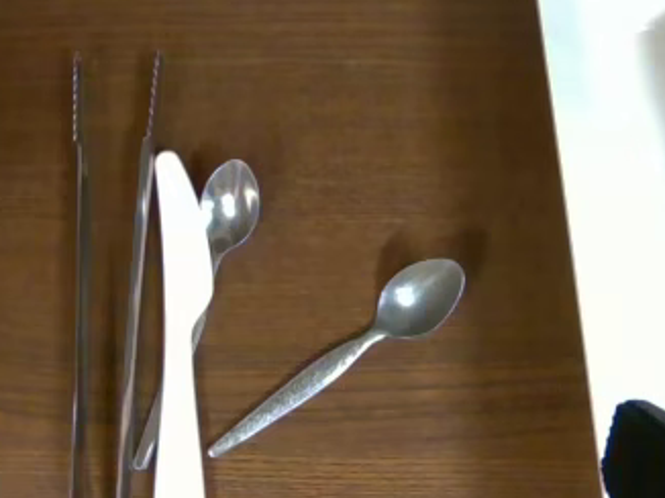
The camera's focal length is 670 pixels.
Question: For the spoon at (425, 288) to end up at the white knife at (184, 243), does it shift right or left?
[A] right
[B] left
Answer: B

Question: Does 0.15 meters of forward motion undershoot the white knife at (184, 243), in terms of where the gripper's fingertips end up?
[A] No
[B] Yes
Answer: B

